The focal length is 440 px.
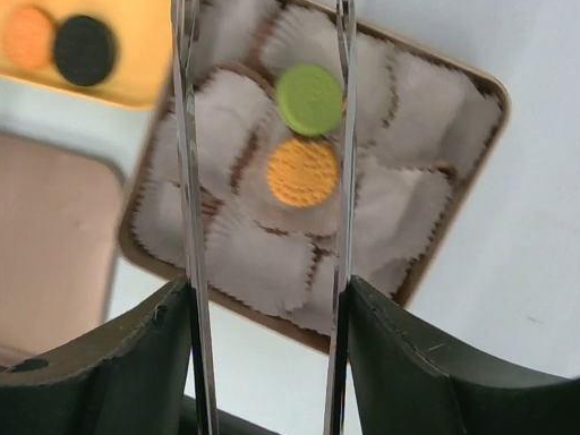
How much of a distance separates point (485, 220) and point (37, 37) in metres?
0.330

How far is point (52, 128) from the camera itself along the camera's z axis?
0.323 m

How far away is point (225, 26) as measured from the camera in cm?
27.8

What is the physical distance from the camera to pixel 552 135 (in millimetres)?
286

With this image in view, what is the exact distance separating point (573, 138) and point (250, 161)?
0.668 feet

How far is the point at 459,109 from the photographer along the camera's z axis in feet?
0.862

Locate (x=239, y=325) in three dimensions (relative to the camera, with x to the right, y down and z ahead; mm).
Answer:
(-39, 83, 335)

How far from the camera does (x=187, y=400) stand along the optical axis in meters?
0.354

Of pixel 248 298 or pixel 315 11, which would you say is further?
pixel 248 298

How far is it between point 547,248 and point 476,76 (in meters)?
0.132

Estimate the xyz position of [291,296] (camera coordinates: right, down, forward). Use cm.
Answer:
(0.1, 5.3, 29.4)

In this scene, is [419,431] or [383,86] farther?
[383,86]

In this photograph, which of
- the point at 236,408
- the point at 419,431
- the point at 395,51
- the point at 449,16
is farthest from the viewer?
the point at 236,408

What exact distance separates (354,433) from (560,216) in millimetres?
217

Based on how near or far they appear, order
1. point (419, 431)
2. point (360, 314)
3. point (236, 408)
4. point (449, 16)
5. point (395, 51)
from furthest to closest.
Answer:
point (236, 408), point (449, 16), point (395, 51), point (360, 314), point (419, 431)

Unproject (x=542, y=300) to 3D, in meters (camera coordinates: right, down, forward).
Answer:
(0.172, 0.057, 0.305)

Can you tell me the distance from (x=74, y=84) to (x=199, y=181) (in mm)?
115

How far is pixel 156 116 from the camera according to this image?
26.2 cm

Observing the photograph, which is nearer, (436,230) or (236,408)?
(436,230)

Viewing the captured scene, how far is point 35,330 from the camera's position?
35.5 centimetres

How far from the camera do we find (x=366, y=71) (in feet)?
0.915

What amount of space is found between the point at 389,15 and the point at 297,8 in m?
0.061

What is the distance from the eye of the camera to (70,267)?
13.38 inches
